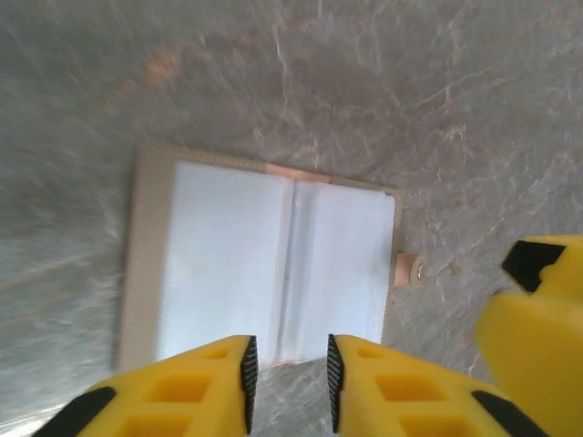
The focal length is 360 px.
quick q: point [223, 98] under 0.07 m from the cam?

no

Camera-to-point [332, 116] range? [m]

0.201 m

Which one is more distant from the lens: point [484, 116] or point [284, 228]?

point [484, 116]

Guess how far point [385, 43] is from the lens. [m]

0.219 m

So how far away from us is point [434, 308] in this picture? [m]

0.261 m

